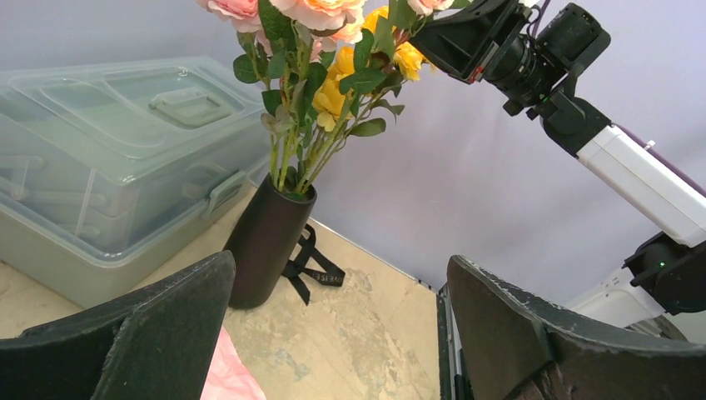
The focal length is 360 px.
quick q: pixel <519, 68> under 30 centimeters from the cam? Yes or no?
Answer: no
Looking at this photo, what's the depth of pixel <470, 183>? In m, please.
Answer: ~0.776 meters
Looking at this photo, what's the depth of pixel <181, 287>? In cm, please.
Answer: ~10.3 centimeters
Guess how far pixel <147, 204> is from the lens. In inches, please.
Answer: ~15.3 inches
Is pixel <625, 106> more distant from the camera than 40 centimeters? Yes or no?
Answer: yes
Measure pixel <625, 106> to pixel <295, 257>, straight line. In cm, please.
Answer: ~67.8 centimeters
